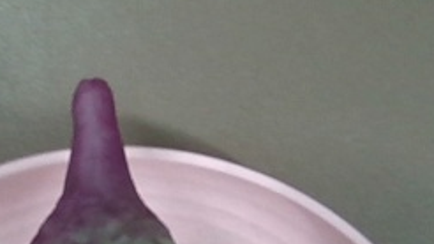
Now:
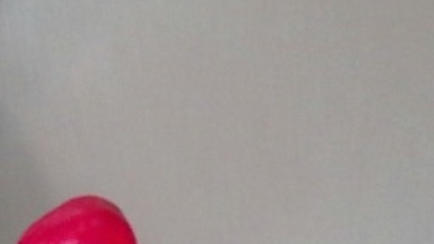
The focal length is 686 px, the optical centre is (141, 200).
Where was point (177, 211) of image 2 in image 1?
out of view
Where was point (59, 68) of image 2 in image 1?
out of view
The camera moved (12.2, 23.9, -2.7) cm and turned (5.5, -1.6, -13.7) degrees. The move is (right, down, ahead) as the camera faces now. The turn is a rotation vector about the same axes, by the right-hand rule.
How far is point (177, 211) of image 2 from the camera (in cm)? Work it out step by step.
Match in image 1: out of view, so can't triangulate
Depth ≈ 23.5 cm
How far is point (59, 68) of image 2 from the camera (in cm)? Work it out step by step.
Match in image 1: out of view, so can't triangulate
Depth ≈ 23.4 cm
